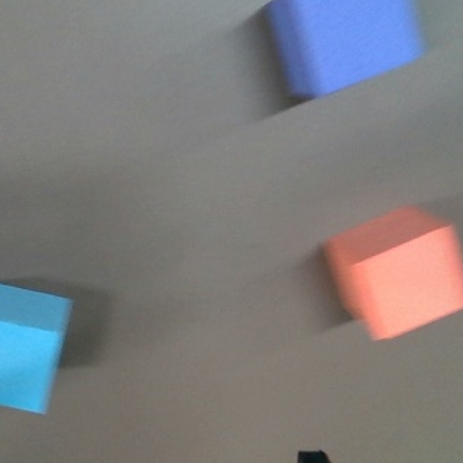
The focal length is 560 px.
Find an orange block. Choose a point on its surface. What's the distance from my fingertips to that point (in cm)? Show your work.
Where the fingertips would meet: at (133, 462), depth ≈ 16.4 cm
Orange block: at (395, 264), depth ≈ 35.9 cm
Forward = object depth - fingertip depth = 35.9 - 16.4 = 19.5 cm
Right of the fingertips ≈ 15.6 cm
Down from the fingertips ≈ -5.6 cm
Total distance = √(forward² + right² + down²) = √(19.5² + 15.6² + (-5.6)²) = 25.6 cm
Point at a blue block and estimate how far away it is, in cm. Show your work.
Position in the image: (345, 28)
Edge pixels: (279, 52), (413, 1)
Size in the image = √((413 - 279)² + (52 - 1)²) = 143 px
Physical size ≈ 7.8 cm
Distance from the camera = focal length × physical size / size in the image = 560 × 7.8 / 143 = 30.5 cm
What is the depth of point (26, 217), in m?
0.391
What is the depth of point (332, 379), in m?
0.449
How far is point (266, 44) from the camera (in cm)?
36.3
